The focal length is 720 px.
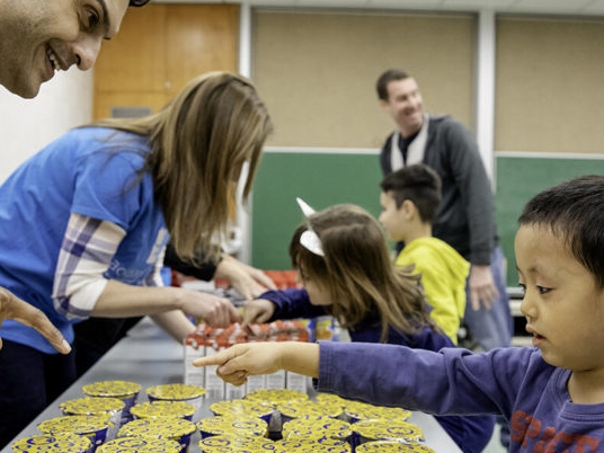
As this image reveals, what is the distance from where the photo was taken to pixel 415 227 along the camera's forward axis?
2.72m

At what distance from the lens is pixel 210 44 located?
6173 millimetres

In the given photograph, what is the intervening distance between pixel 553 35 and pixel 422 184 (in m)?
4.43

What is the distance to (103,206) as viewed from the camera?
4.99ft

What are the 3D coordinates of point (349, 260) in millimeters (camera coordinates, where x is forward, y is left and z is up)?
(1824, -120, -88)

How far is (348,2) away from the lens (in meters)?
6.20

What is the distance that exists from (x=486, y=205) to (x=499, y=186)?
125 inches

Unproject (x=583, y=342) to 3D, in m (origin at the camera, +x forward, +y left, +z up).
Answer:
(0.99, -0.38, -0.16)

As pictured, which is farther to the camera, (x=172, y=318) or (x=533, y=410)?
(x=172, y=318)

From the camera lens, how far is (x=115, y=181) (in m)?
1.55

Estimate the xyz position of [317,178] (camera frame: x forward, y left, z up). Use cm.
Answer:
(628, -13, 41)

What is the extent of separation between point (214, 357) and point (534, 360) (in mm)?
513

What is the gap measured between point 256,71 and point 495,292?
139 inches

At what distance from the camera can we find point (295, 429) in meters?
1.20

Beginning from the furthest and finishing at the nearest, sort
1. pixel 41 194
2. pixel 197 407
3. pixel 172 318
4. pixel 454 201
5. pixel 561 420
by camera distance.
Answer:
pixel 454 201 > pixel 172 318 > pixel 41 194 > pixel 197 407 > pixel 561 420

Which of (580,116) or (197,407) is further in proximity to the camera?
(580,116)

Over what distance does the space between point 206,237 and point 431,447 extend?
0.82 meters

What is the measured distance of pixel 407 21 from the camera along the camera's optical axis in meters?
6.38

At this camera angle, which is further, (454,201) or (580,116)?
(580,116)

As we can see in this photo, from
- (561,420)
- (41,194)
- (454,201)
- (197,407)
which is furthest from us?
(454,201)

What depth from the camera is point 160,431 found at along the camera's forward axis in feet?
3.75

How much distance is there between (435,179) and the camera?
2756 millimetres

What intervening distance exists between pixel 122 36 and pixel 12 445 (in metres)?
5.47
